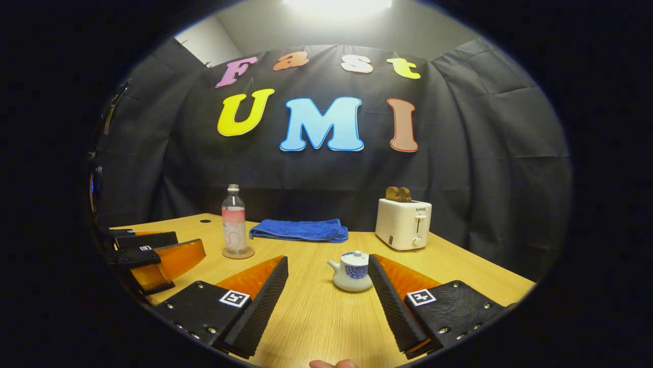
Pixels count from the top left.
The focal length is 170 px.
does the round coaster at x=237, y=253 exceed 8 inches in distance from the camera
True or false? true
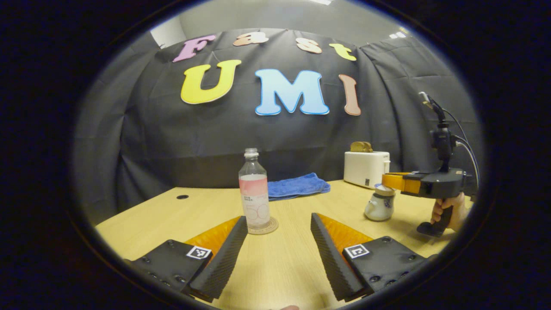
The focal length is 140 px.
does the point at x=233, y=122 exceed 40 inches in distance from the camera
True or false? false
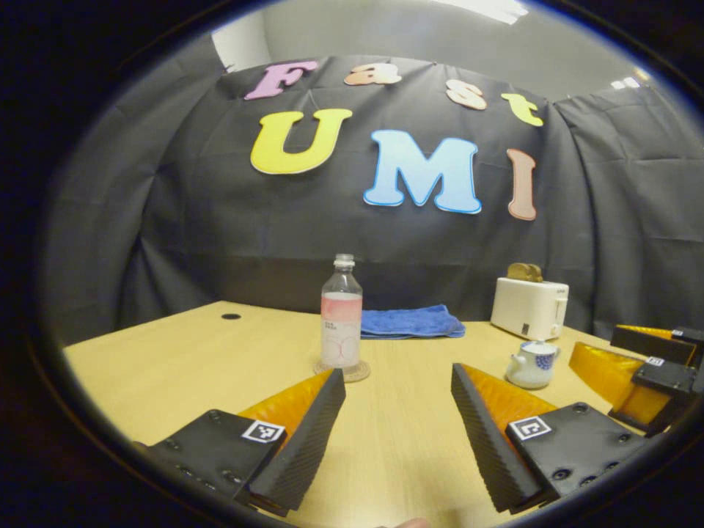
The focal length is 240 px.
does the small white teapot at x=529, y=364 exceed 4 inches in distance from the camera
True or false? true
